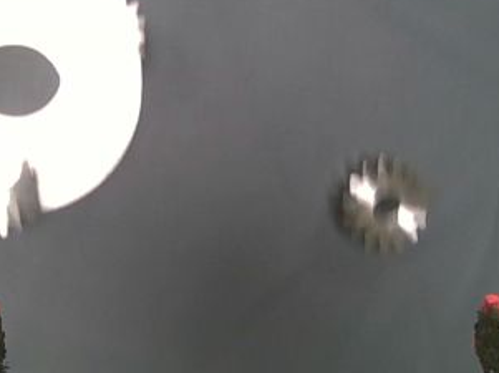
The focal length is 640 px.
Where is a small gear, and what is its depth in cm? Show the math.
Position in the image: (383, 194)
Edge pixels: (383, 155), (383, 251)
Size in pixels = 251 - 155 = 96 px
Actual size ~ 5.9 cm
Depth = focal length * actual size / size in pixels = 640 * 5.9 / 96 = 39.3 cm
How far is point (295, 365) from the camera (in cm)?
39.5
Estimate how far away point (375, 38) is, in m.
0.38
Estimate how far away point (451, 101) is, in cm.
38.9
